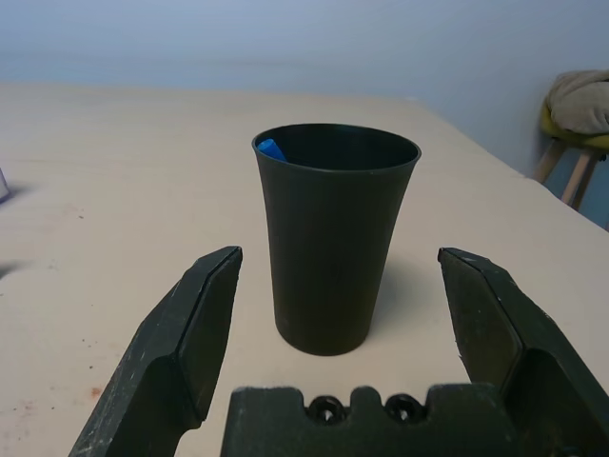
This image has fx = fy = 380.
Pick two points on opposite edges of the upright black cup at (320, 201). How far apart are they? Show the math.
Real size ≈ 12.7 cm
Edge pixels: (281, 335), (343, 124)
Size in pixels = sqrt((343 - 281)^2 + (335 - 124)^2) = 220 px
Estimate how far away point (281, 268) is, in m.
0.192
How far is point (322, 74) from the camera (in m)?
1.255
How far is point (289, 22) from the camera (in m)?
1.152
